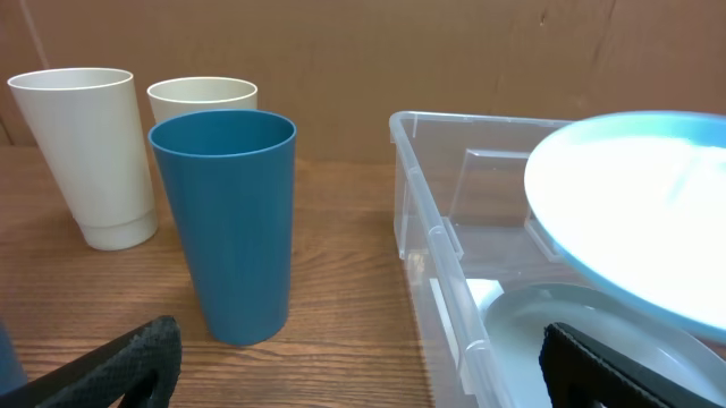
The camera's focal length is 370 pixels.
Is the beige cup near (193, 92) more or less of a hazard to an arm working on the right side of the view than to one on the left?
less
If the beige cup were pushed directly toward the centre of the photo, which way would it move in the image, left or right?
right
